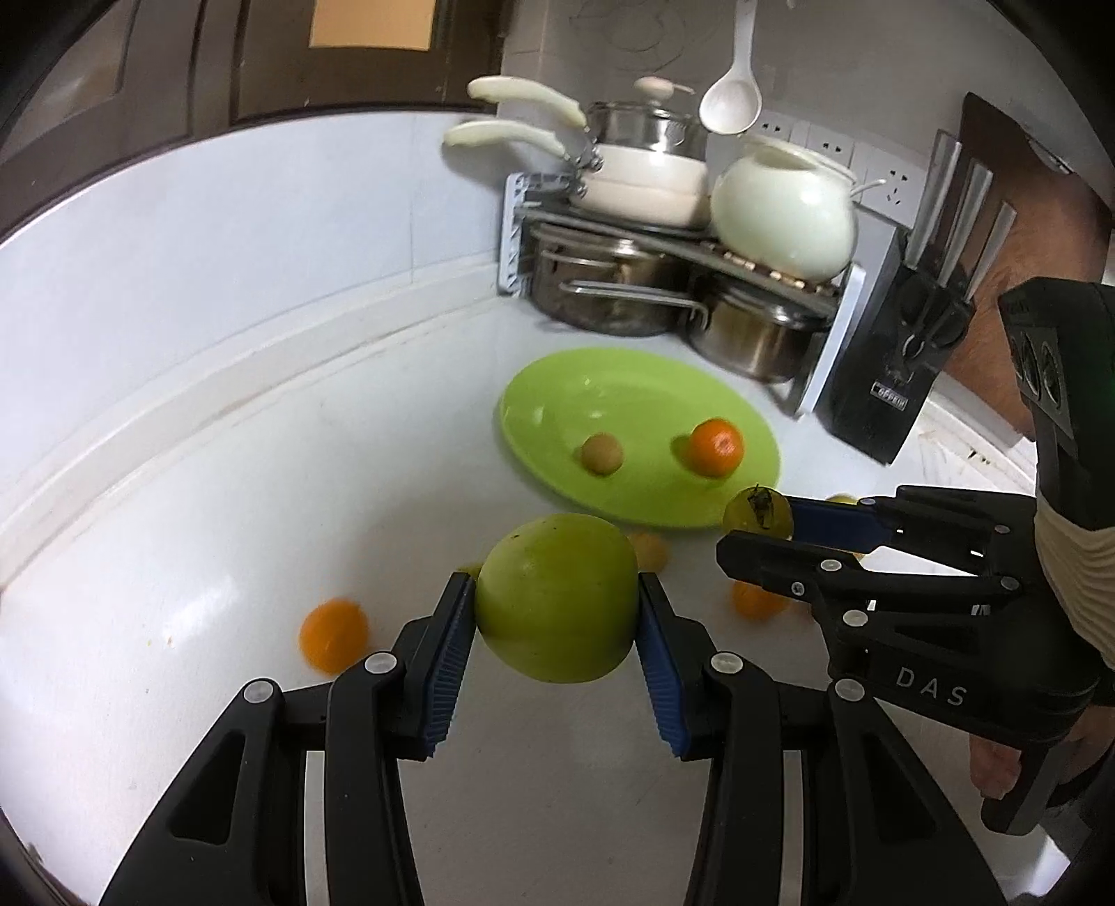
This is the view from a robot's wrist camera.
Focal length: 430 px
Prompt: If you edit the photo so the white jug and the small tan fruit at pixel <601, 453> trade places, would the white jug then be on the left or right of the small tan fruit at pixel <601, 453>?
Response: left

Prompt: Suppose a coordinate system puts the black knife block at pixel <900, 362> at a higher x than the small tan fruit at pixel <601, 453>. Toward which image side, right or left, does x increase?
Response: right

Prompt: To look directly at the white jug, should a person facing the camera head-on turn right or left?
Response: left

